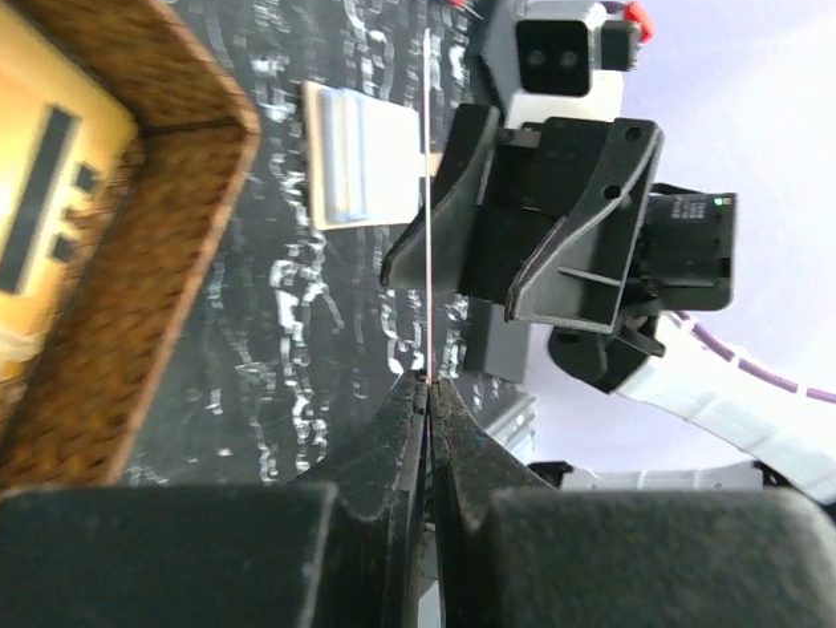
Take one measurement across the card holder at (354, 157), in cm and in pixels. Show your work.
Physical size ≈ 10.2 cm
Edge pixels: (359, 92), (368, 226)
Apparent size = √((368 − 359)² + (226 − 92)²) = 134 px
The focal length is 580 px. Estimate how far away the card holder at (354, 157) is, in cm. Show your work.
Distance = focal length × physical size ÷ apparent size = 580 × 10.2 ÷ 134 = 44.1 cm
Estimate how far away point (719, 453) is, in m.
0.82
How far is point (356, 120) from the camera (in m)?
0.43
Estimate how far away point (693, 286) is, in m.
0.34
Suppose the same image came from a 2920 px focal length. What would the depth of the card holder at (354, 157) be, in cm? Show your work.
Distance = focal length × physical size ÷ apparent size = 2920 × 10.2 ÷ 134 = 222.3 cm
